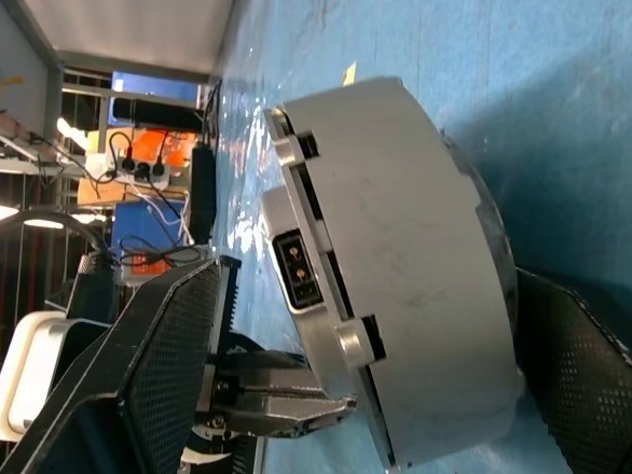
Depth ordering question: pixel (429, 350) in front of pixel (422, 15) relative to the camera? (yes/no)
Answer: Yes
Give the pixel coordinates of the housing. Don't guess: give "absent" if it isn't shown.
Answer: (402, 262)
